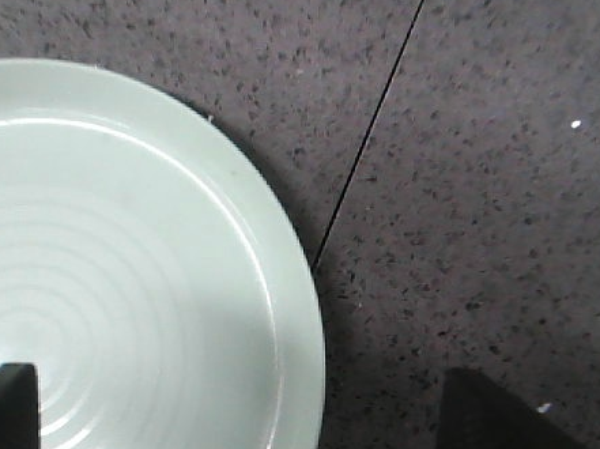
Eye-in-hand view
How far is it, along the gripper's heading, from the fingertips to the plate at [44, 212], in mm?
Approximately 114 mm

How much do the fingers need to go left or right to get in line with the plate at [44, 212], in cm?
Left by 6.6 cm

